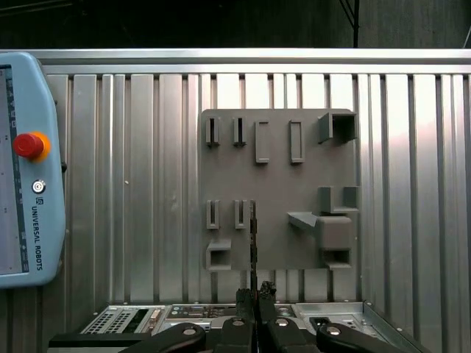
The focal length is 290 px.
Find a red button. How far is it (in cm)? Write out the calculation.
Position in the image: (28, 145)
Edge pixels: (28, 133), (28, 158)
Apparent size = 158 - 133 = 25 px
True size ≈ 2.9 cm
Distance from the camera = focal length * true size / apparent size = 290 * 2.9 / 25 = 33.6 cm
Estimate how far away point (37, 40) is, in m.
1.157
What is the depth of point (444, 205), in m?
0.401
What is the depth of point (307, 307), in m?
0.384
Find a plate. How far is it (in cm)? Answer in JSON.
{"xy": [280, 184], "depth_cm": 39.3}
